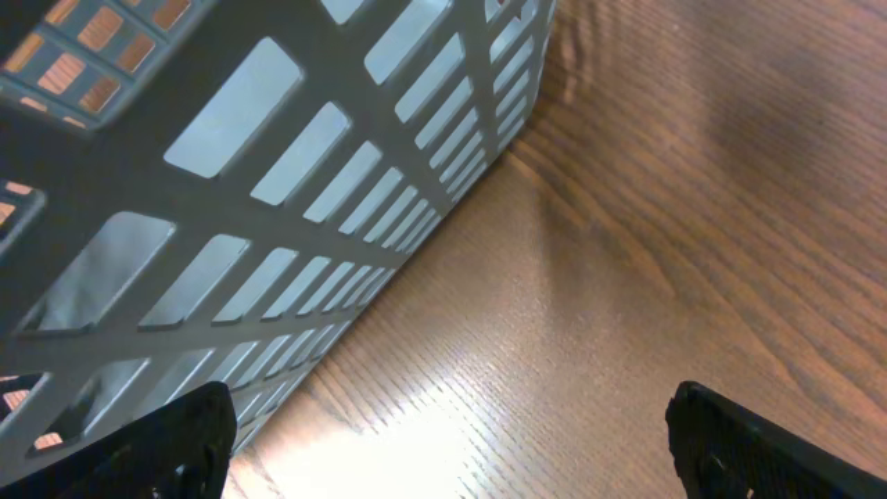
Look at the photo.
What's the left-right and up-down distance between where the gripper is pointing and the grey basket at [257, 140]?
Left: 3.3 centimetres / up: 5.4 centimetres.
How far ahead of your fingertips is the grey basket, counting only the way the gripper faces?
Roughly 1.1 centimetres.
